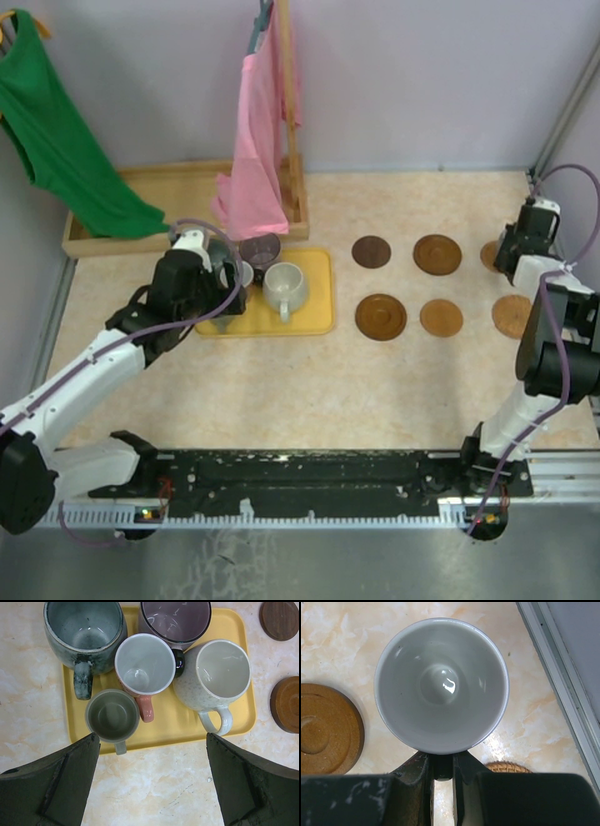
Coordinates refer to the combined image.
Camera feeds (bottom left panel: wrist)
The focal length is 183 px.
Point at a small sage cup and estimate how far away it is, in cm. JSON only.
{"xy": [112, 715], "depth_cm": 27.1}
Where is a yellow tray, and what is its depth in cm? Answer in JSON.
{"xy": [177, 730], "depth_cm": 29.5}
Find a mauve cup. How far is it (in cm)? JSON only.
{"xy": [175, 620], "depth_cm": 29.1}
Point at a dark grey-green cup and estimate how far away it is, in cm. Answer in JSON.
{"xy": [84, 625], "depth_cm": 25.9}
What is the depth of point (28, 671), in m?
0.255
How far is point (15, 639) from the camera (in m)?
0.254
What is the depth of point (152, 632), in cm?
20.8
